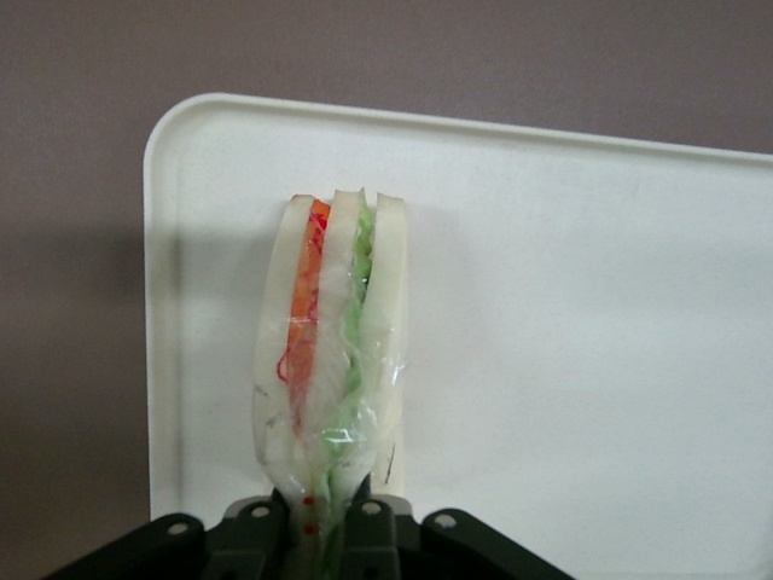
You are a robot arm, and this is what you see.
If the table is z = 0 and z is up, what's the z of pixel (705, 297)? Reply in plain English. Pixel (705, 297) is 0 mm above the table.
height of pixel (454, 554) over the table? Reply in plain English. Relative to the table, the height of pixel (454, 554) is 145 mm.
